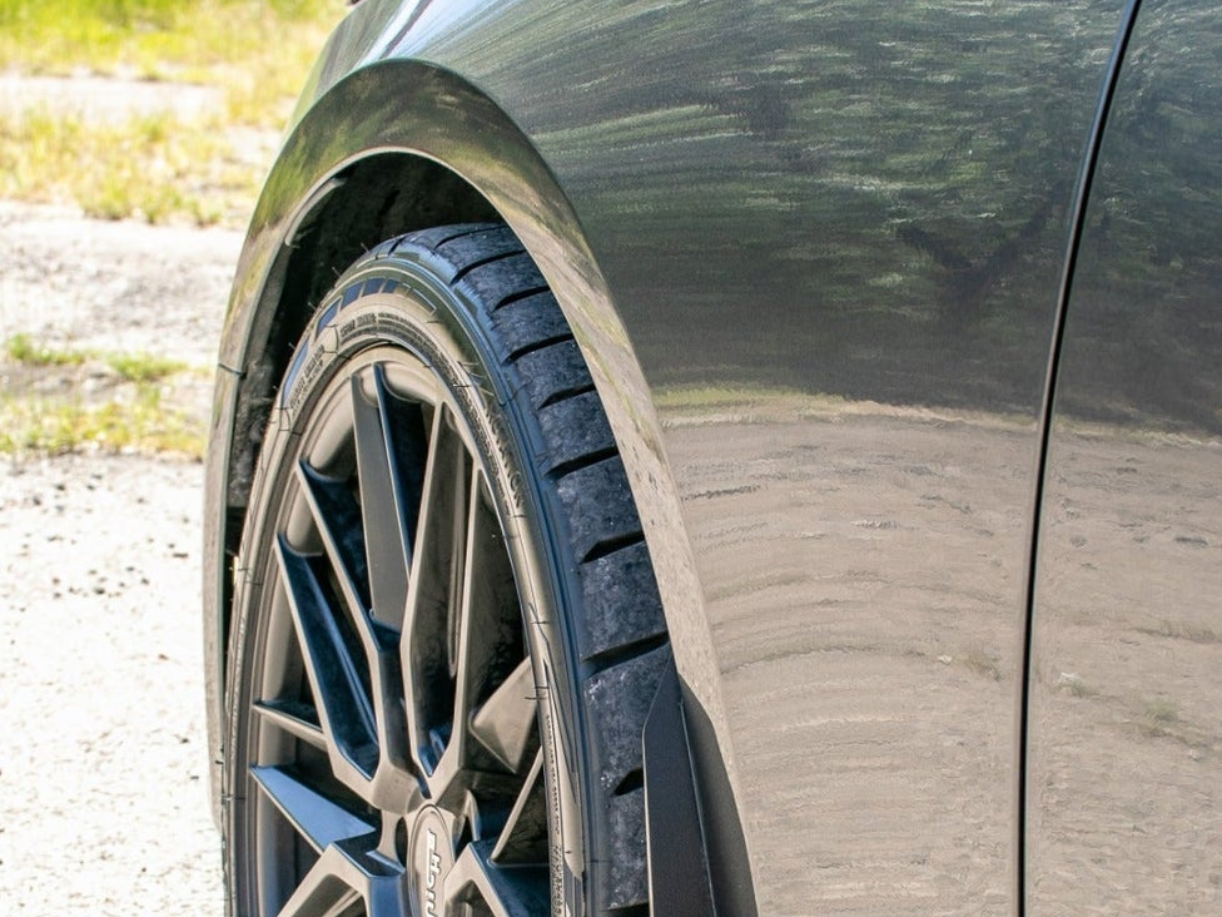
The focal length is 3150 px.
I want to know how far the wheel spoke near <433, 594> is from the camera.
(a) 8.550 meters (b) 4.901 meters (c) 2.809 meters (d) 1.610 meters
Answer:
(d)
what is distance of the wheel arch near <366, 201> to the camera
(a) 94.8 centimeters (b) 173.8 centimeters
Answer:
(b)
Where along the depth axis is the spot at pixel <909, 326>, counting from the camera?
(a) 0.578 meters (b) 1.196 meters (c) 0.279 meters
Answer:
(b)
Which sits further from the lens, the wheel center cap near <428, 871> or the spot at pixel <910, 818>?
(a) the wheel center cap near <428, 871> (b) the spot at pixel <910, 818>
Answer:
(a)
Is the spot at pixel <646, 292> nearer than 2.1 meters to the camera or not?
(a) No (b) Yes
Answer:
(b)
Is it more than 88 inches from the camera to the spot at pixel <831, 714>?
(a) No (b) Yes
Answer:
(a)
